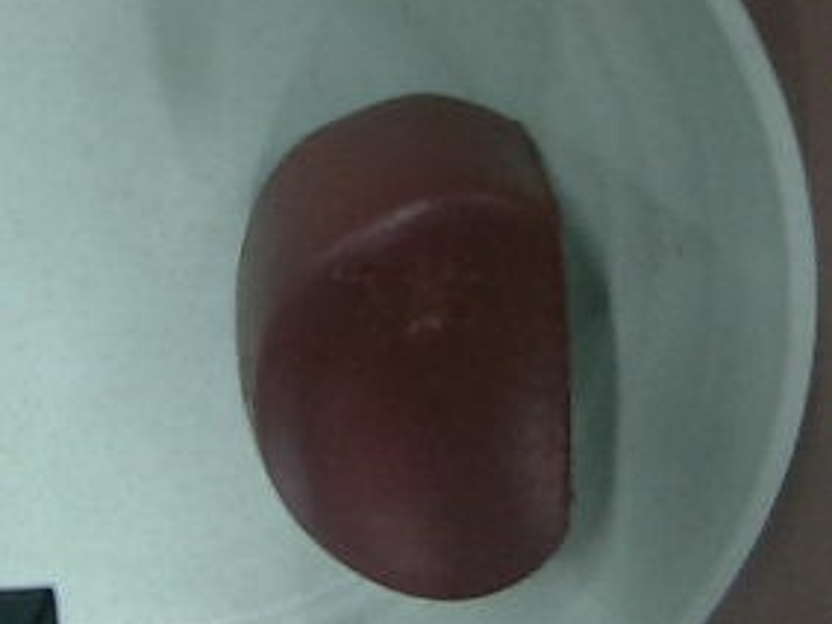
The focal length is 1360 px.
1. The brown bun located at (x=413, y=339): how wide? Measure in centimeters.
4.1 centimeters
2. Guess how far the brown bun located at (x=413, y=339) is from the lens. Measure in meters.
0.159 meters
